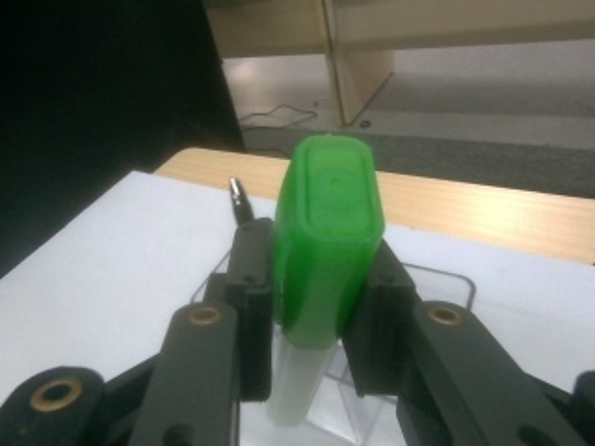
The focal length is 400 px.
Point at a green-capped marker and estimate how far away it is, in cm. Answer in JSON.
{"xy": [326, 244], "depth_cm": 6.9}
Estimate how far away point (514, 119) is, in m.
1.567
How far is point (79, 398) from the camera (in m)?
0.056
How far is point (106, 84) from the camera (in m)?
1.086
